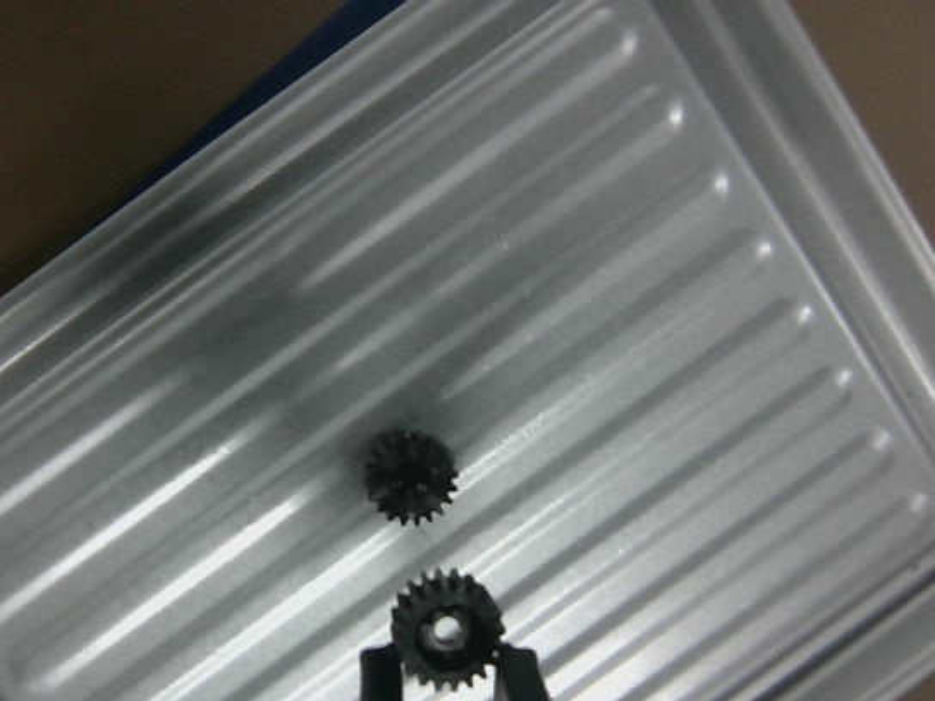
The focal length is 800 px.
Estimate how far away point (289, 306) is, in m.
0.185
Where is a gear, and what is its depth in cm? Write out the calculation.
Location: (447, 627)
Opposite edges: (392, 630), (502, 630)
Apparent size = 502 - 392 = 110 px
Real size ≈ 2.2 cm
Distance = focal length · real size / apparent size = 800 · 2.2 / 110 = 16.0 cm
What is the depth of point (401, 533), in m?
0.192
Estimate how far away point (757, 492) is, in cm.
19.8
